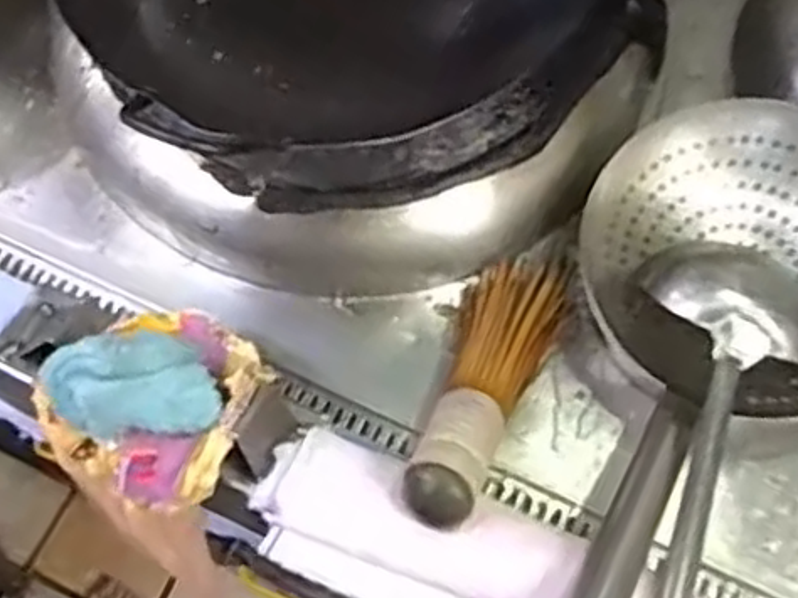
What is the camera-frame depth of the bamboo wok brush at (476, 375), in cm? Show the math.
Edge pixels: (540, 249), (428, 527)
True size parallel to the image plane ≈ 21.7 cm
Apparent size = √((540 - 428)² + (527 - 249)²) = 300 px
Focal length ≈ 1010 px
Distance = focal length × true size / apparent size = 1010 × 21.7 / 300 = 73.1 cm
